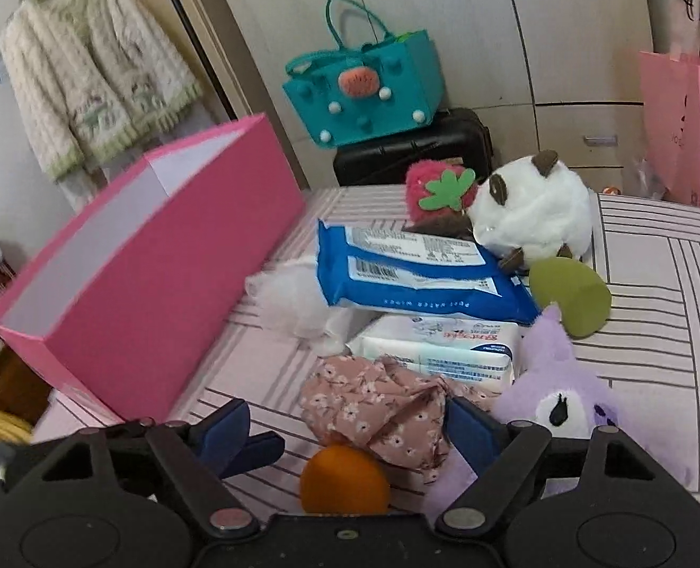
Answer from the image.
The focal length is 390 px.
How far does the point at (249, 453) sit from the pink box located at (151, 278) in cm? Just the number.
14.2
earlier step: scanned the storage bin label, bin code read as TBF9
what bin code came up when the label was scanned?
TBF9
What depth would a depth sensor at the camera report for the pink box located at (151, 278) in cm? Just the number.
24.4
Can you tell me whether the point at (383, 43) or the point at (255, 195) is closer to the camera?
point at (255, 195)
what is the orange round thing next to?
it's next to the bunched-up brownish pink floral fabric.
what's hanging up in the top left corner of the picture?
a cream fluffy jacket with green trim
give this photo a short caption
a gripper reaches over a striped tabletop cluttered with soft toys, packs of wipes and an open pink box.
